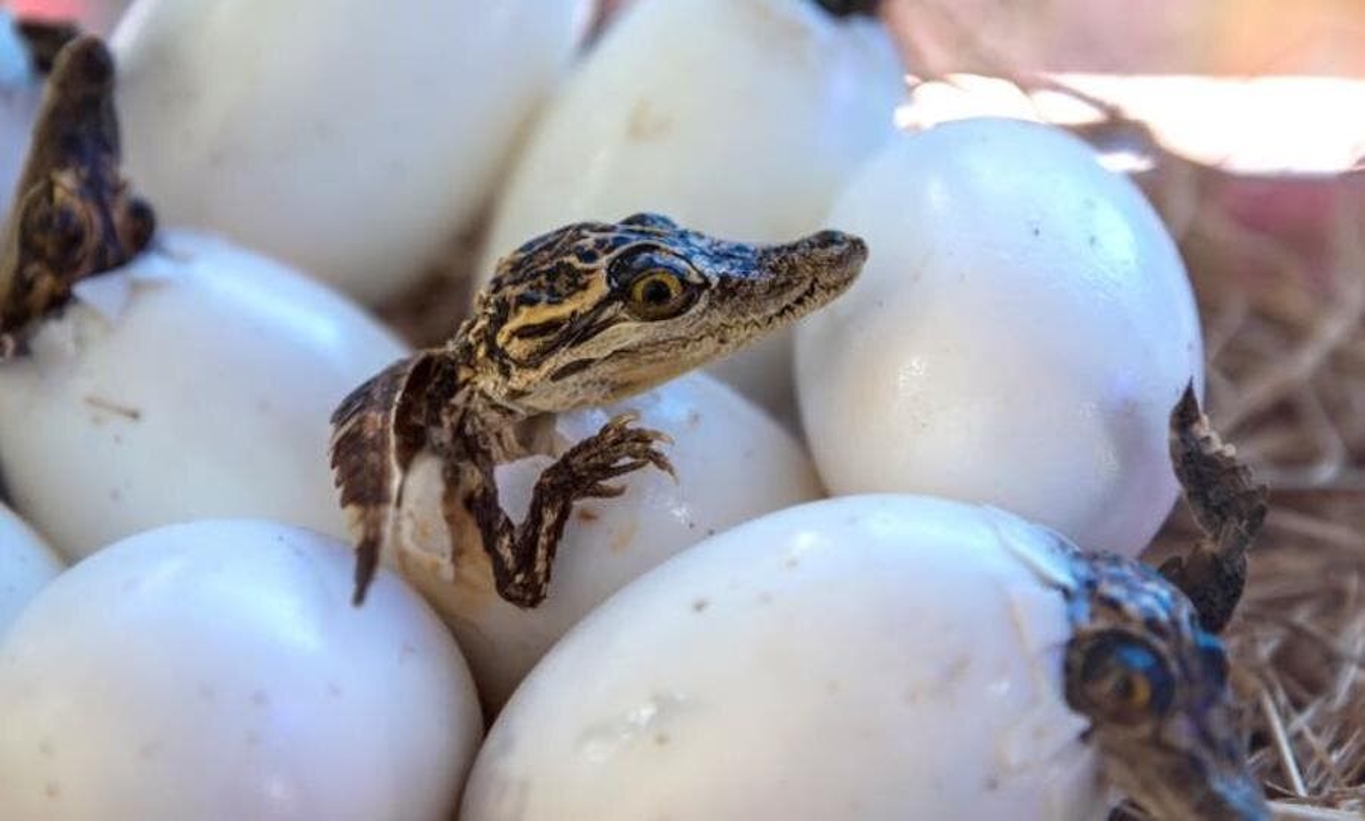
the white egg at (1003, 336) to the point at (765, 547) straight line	0.043 m.
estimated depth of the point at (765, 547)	0.292 m.
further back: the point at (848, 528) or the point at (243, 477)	The point at (243, 477).
